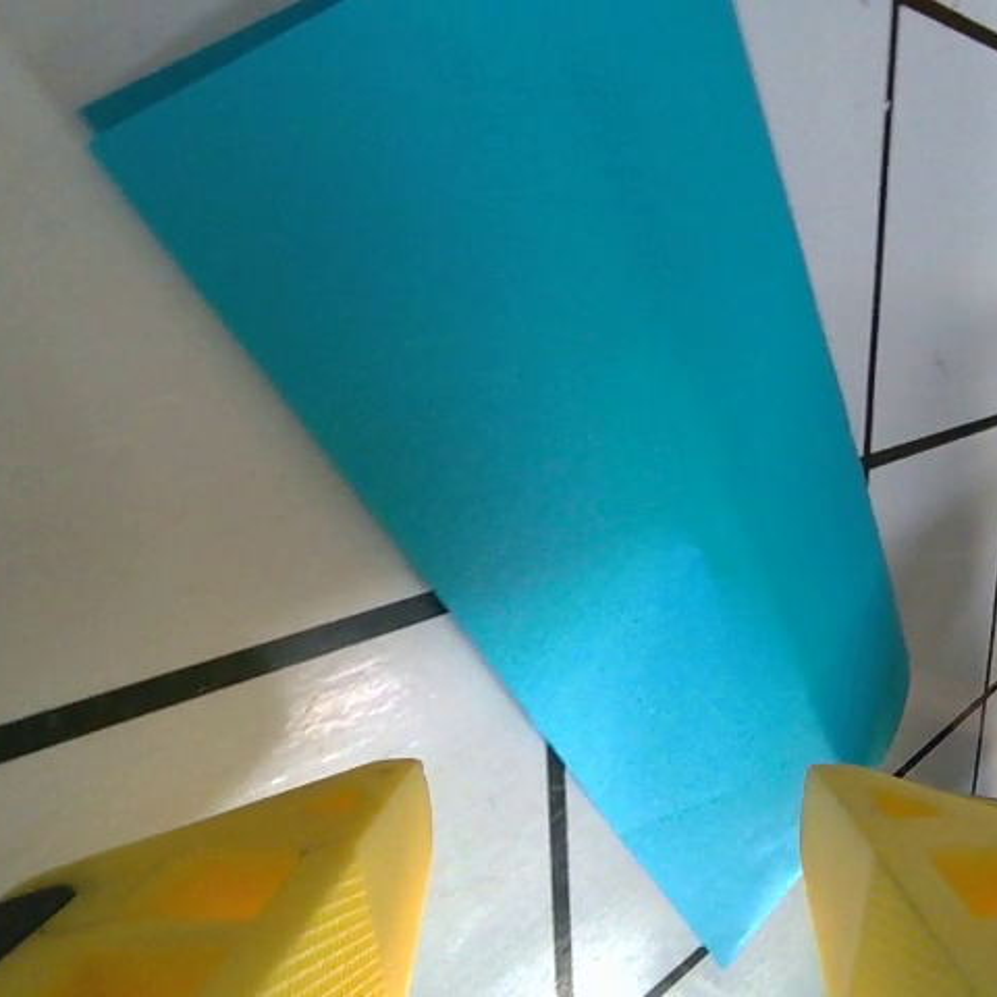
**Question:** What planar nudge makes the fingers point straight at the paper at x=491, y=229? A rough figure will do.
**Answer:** 16 mm left and 56 mm up.

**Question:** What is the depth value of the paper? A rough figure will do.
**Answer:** 109 mm.

